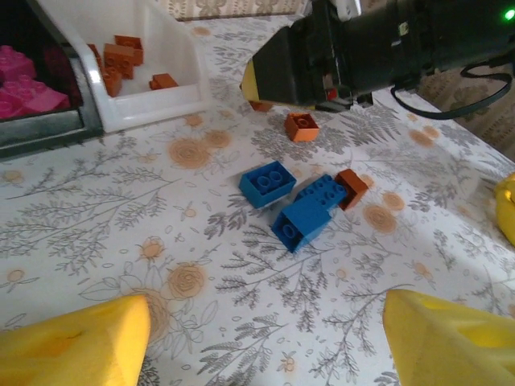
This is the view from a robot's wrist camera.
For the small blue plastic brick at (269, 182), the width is 3.6 cm.
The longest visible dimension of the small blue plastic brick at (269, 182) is 5.2 cm.
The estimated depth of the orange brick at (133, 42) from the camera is 39.5 cm.
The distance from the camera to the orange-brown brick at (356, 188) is 32.2 cm.
